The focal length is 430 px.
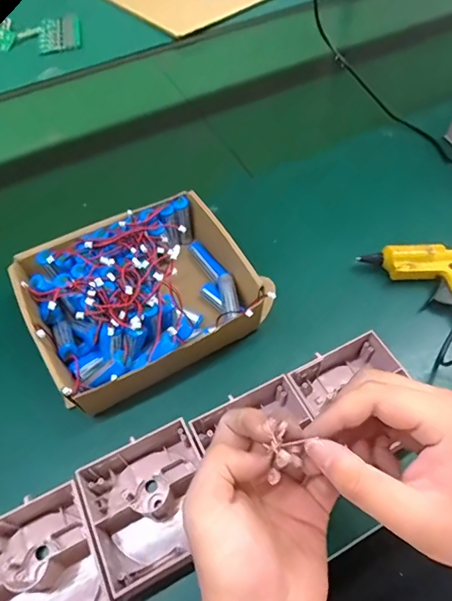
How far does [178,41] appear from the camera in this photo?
820mm

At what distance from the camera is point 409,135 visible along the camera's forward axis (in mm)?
644

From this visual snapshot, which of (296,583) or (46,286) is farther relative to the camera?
(46,286)

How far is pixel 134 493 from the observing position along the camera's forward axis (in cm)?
39.0

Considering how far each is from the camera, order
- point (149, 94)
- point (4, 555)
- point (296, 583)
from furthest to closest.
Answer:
point (149, 94) > point (4, 555) > point (296, 583)

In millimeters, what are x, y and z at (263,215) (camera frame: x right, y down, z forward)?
(50, -114, 579)

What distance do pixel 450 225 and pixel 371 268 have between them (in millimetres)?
163

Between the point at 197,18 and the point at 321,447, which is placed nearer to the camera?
the point at 321,447

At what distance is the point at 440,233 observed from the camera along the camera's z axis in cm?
60.2

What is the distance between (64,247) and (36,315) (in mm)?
80

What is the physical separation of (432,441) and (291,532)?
11.2 cm

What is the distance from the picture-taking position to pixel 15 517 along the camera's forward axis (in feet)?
1.21

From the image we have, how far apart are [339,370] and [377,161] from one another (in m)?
0.36

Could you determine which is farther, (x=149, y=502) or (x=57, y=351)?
(x=57, y=351)

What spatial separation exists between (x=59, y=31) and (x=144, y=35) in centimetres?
18.2

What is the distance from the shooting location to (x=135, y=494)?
39.1 cm

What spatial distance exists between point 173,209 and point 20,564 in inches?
14.50

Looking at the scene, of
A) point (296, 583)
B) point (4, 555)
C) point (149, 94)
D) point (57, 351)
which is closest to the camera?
point (296, 583)

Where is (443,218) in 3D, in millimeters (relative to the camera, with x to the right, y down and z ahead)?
(298, -113, 597)

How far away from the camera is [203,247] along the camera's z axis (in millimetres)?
529

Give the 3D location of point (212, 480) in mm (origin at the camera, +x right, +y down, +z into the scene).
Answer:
(-8, 108, 261)

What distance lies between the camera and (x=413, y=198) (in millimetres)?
621

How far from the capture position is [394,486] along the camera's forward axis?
0.25 metres
